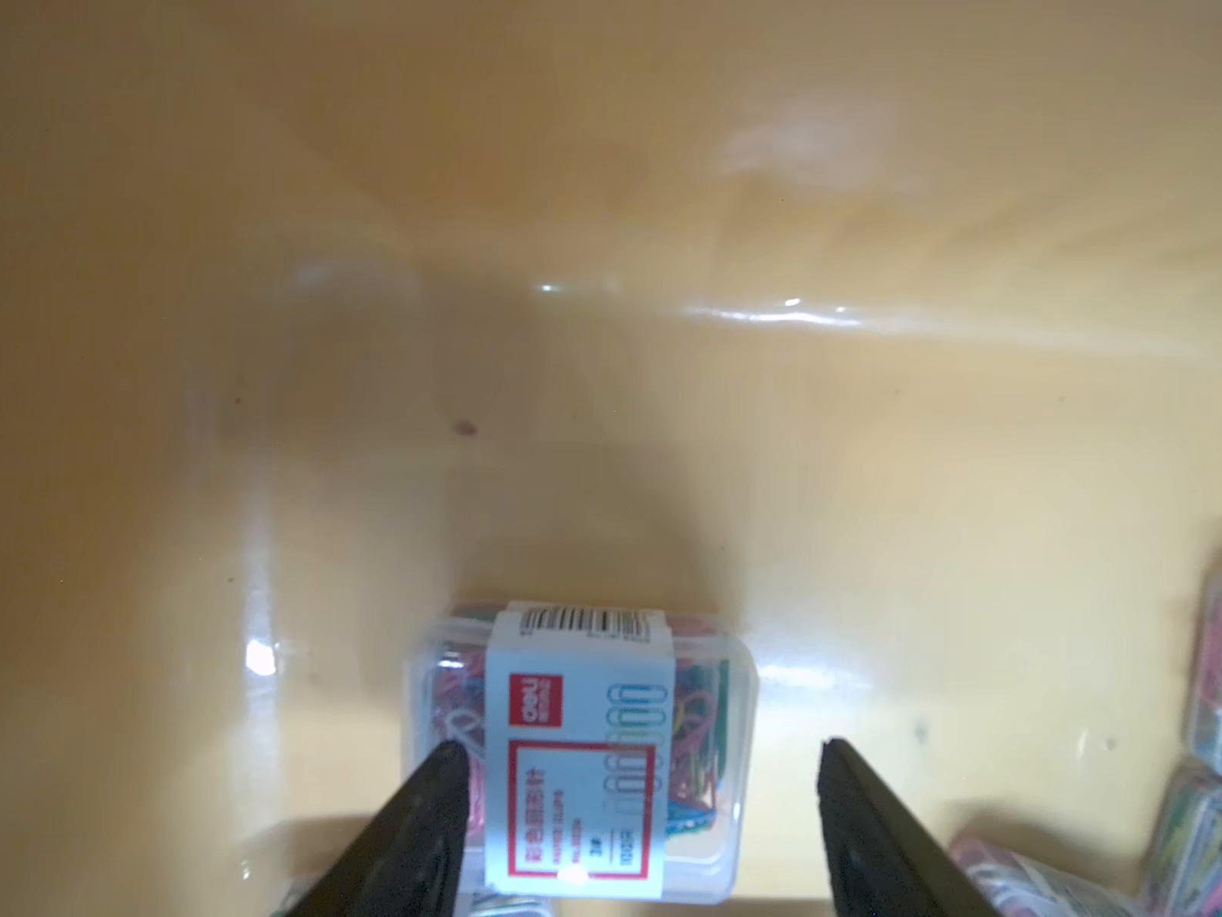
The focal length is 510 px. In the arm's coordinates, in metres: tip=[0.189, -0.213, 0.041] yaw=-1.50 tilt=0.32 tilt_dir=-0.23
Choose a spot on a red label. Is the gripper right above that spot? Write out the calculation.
Red label: at (536, 692)
Spot straight below the gripper: (639, 741)
Offset right in the picture ≈ -0.019 m
Offset up in the picture ≈ 0.010 m
Picture right, in the arm's axes = (cos(yaw), sin(yaw)) = (cos(-1.50), sin(-1.50)) = (0.071, -0.997)
Picture up, in the arm's axes = (-sin(yaw), cos(yaw)) = (0.997, 0.071)
Move = offset right * picture right + offset up * picture up = -0.019 * (0.071, -0.997) + 0.010 * (0.997, 0.071) = (0.009, 0.020) m
New position = tip + move = (0.189, -0.213) + (0.009, 0.020) = (0.198, -0.193) m
Length of the move = sqrt(0.009^2 + 0.020^2) = 0.022 m
Lined up (within 0.02 m)? 0.022 >= 0.02, so no
